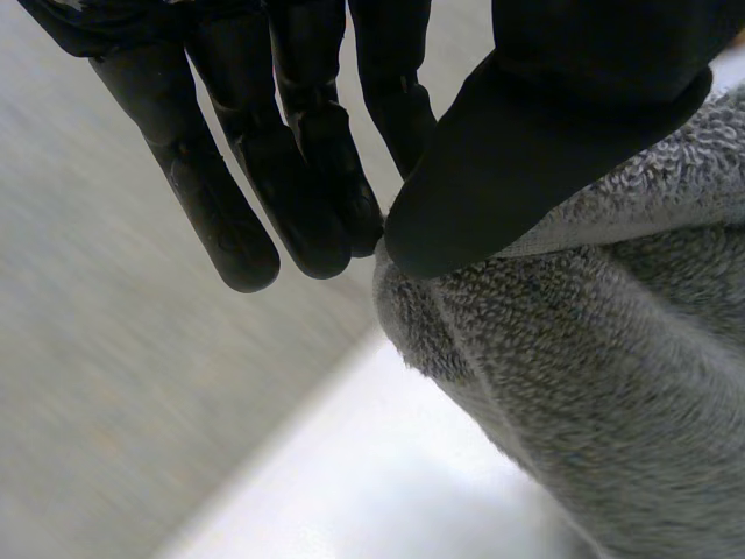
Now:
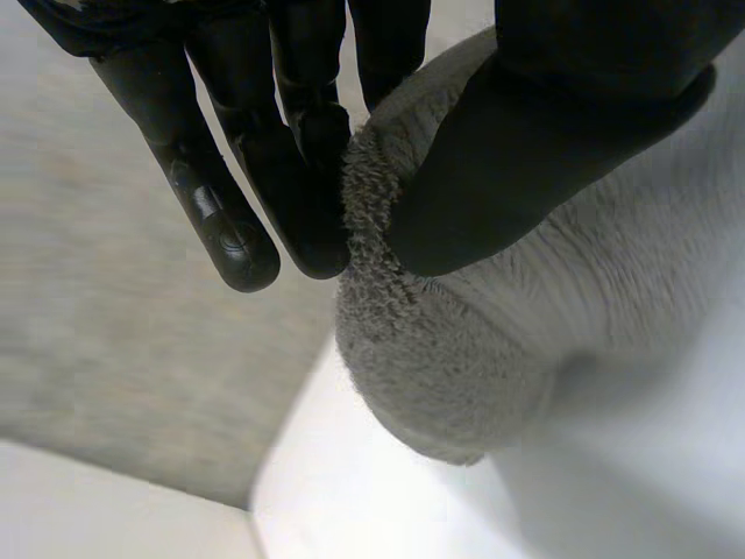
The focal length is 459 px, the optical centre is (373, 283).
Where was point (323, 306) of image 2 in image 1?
[216, 461]
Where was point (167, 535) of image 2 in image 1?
out of view
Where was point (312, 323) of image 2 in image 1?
[197, 478]
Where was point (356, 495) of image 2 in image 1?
out of view
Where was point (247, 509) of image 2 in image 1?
out of view
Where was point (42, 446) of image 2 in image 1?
out of view
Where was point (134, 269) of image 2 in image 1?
[1, 363]
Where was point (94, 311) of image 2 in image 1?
out of view
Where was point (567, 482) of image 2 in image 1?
out of view
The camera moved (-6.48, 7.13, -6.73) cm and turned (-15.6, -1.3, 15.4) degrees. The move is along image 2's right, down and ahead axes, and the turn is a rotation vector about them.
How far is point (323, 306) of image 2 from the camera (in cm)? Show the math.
Match in image 1: (216, 461)
Lens distortion: small
Without the rotation = (216, 461) rotated by (15.6, 1.3, -15.4) degrees = (271, 359)
Parallax in y = 359 - 306 = 53 px
Pixels from centre = 359 - 283 = 76 px
Depth = (focal length * move down - pixels from centre * move ahead) / parallax = (459 * 7.13 - 76 * (-6.73)) / 53 = (3272.67 - (-511.48)) / 53 = 3784.15 / 53 = 71.4 cm
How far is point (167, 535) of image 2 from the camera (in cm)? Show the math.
Match in image 1: out of view, so can't triangulate
Depth: about 51.7 cm
